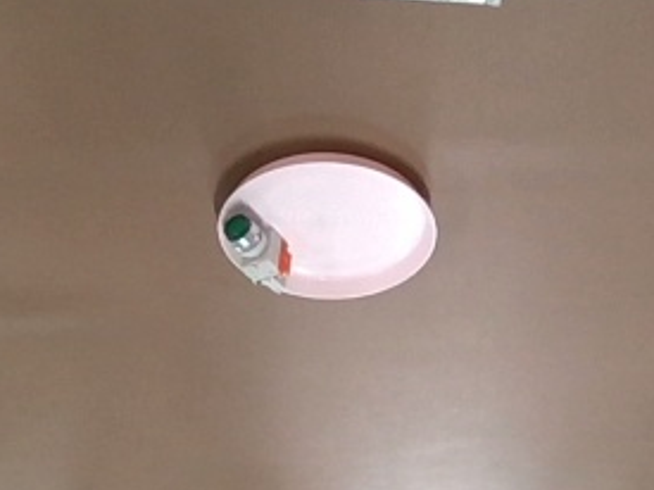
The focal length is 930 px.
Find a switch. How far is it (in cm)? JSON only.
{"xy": [258, 248], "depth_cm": 78.0}
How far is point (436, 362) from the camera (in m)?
0.969
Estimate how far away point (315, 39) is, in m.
0.623
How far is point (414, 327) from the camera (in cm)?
91.3
